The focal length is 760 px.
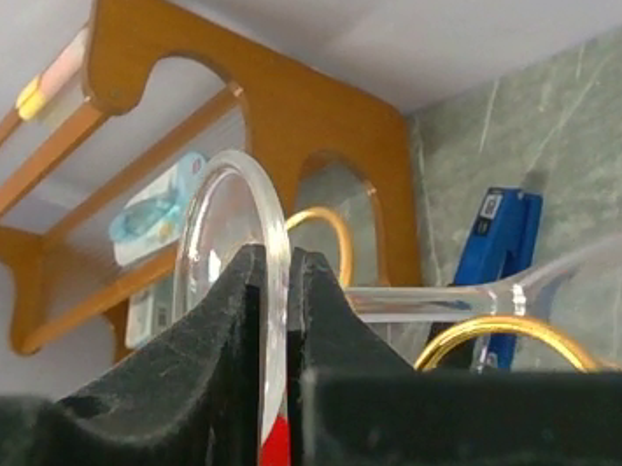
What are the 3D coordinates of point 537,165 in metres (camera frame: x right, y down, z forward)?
(0.173, -0.052, 0.579)

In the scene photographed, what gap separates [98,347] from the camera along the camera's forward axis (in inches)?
41.04

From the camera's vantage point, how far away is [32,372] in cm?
98.1

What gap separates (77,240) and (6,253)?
11.9 cm

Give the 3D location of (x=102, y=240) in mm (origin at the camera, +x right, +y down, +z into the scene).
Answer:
(-219, 7, 804)

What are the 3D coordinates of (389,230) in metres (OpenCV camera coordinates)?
(0.067, -0.003, 0.643)

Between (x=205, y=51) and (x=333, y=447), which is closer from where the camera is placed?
(x=333, y=447)

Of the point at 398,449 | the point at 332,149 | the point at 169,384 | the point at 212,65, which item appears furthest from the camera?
the point at 332,149

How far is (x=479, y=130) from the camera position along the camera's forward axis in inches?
24.91

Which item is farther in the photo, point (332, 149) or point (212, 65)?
point (332, 149)

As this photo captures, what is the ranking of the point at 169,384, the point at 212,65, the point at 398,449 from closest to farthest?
the point at 398,449 < the point at 169,384 < the point at 212,65

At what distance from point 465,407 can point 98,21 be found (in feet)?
1.709

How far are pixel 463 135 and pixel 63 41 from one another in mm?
353

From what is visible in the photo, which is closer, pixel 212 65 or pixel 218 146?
pixel 212 65

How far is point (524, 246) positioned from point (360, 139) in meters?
0.173

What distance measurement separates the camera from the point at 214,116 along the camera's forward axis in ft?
2.183

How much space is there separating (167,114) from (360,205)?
0.668ft

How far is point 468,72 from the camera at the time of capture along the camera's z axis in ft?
2.083

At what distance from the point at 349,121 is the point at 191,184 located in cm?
15.0

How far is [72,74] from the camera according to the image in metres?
0.568

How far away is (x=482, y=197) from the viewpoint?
2.016 feet

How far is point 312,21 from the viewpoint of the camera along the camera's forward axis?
0.588m

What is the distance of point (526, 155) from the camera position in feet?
1.933
